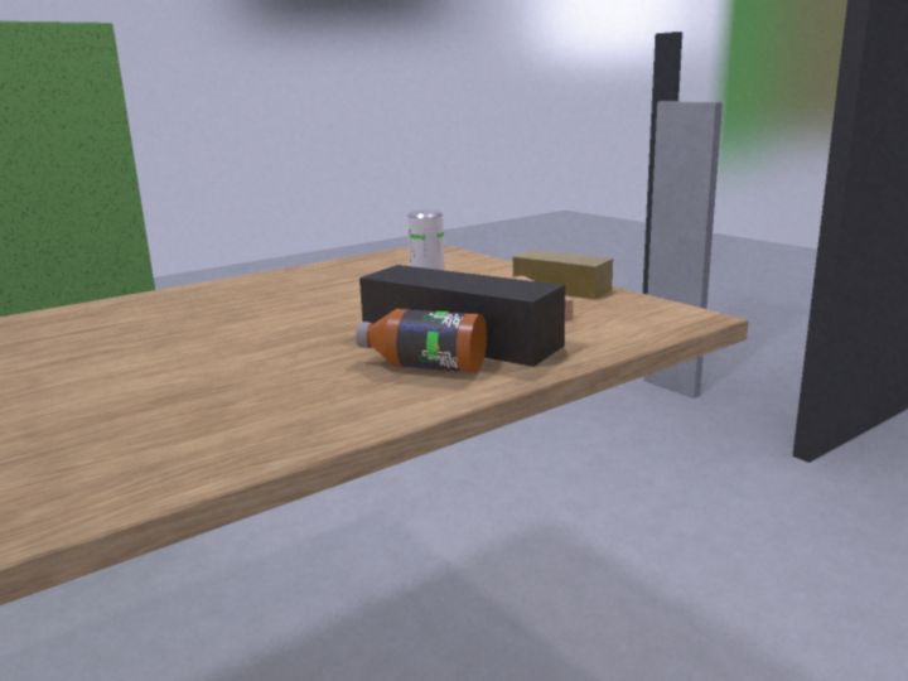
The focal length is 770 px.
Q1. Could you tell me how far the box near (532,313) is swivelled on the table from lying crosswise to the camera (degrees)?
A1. 33

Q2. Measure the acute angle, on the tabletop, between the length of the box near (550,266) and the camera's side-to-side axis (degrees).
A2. 36

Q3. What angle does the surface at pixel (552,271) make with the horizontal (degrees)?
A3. 90

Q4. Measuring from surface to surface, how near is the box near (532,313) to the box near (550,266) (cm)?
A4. 21

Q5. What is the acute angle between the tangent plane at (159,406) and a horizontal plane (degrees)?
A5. 0

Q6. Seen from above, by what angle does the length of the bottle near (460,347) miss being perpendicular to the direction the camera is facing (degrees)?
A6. 18

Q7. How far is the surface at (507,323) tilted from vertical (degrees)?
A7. 0

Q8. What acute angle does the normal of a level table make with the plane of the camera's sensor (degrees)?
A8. 19

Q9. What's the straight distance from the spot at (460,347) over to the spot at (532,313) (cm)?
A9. 9

